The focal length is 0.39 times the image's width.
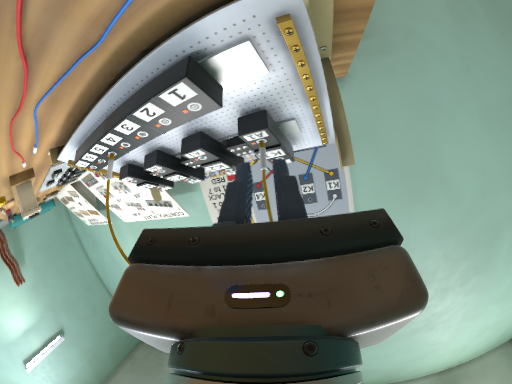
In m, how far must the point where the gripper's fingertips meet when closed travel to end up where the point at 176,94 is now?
0.09

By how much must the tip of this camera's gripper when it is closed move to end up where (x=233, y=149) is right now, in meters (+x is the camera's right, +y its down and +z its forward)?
(-0.032, -0.034, 0.073)

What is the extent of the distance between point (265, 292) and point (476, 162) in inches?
26.53

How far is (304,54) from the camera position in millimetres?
107

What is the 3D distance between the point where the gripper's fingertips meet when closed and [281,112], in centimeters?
7.3

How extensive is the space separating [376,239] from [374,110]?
0.46 meters

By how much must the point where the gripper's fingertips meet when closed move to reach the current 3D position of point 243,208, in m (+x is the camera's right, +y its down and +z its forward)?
(-0.012, 0.026, -0.054)

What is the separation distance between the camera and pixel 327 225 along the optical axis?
7.2cm

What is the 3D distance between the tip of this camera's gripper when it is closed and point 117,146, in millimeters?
151

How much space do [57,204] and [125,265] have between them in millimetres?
1023

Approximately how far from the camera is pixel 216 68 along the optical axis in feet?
0.40

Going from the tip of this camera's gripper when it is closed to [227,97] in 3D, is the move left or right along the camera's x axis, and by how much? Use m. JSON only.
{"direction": "left", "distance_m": 0.031}

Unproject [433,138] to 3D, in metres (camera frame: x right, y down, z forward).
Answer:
(0.447, -0.135, 0.349)

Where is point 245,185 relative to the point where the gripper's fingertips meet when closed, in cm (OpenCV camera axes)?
(-1.2, 1.3, -3.4)

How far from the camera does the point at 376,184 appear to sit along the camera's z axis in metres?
0.44

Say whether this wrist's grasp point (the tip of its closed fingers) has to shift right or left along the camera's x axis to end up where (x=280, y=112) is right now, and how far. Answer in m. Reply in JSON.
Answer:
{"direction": "right", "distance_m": 0.020}

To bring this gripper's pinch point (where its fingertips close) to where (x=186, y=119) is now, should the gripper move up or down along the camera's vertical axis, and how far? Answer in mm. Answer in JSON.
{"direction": "up", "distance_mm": 41}

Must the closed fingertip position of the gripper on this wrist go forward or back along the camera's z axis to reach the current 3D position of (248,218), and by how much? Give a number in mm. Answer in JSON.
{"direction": "back", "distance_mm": 49}

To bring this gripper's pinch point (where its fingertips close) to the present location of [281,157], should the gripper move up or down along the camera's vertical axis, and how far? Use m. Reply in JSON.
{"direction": "up", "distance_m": 0.027}

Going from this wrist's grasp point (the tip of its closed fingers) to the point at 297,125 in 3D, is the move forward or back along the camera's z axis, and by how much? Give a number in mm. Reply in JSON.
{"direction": "forward", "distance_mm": 49}
